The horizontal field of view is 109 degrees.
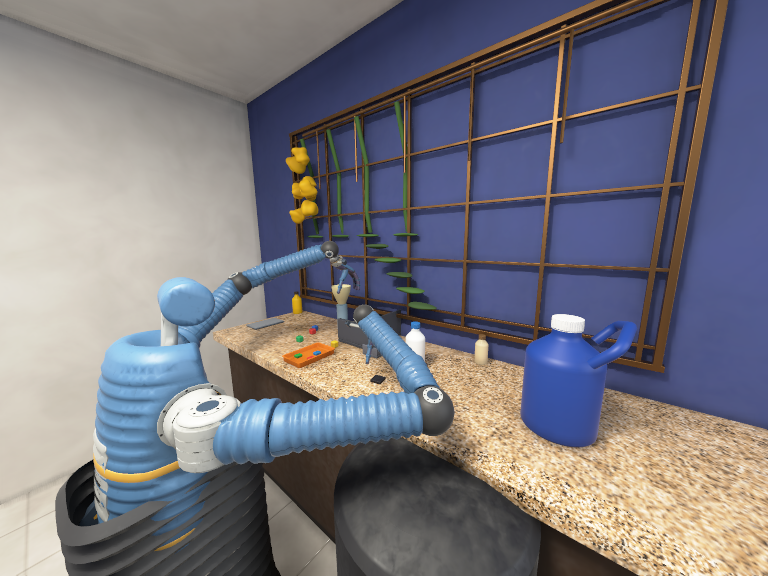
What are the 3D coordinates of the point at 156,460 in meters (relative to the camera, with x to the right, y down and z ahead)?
(-0.530, 0.402, 0.637)

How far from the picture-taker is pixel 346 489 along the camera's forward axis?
0.728m

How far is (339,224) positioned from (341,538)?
1658 millimetres

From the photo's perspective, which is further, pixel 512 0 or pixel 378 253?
pixel 378 253

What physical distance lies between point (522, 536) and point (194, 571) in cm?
84.7

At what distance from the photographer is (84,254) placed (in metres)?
1.761

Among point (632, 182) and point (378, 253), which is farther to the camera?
point (378, 253)

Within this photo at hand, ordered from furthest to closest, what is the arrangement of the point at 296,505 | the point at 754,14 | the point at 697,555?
the point at 296,505 → the point at 754,14 → the point at 697,555

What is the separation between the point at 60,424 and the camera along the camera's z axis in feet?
5.759

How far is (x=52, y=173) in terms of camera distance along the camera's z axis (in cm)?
162.8

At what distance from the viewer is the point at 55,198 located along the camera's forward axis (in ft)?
5.400

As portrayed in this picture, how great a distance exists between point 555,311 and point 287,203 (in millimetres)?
2050

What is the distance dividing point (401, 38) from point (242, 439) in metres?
1.870

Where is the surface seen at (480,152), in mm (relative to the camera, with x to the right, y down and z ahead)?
(447, -627, 1265)

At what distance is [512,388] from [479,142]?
3.580 ft

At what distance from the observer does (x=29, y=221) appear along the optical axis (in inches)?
62.23

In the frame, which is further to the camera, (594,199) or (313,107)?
(313,107)

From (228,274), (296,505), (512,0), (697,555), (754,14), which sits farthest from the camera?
(228,274)

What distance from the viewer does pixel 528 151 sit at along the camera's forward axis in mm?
1146

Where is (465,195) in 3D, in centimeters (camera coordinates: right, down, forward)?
(39.9, -45.3, 133.7)

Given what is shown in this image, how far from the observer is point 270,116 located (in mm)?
2236

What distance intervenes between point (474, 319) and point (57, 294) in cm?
250.4

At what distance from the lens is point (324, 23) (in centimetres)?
153.1
